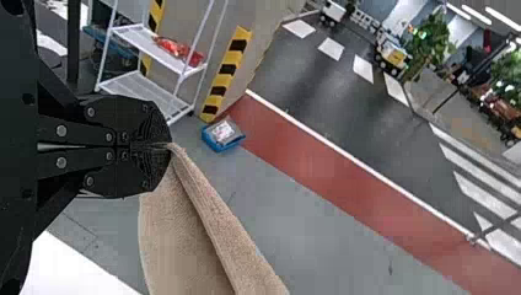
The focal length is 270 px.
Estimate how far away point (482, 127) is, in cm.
739.1
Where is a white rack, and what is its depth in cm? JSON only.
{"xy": [144, 41], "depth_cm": 172.6}
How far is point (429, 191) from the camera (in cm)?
317.6
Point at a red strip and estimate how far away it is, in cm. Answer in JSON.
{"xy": [350, 189], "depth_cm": 243.8}
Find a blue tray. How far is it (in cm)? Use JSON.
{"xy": [223, 144], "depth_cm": 198.0}
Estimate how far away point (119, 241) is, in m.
1.263
